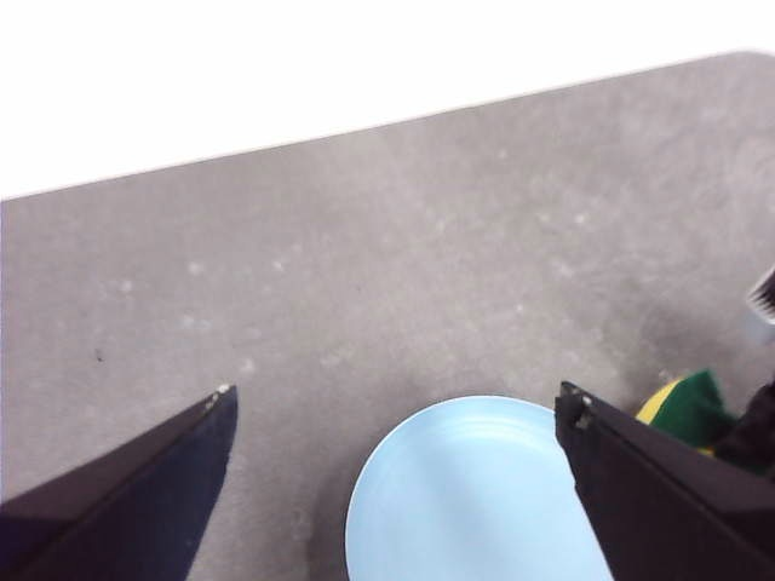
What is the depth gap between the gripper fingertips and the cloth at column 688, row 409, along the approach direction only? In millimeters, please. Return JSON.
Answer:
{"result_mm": 209}
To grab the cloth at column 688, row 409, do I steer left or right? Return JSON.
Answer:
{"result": "right"}
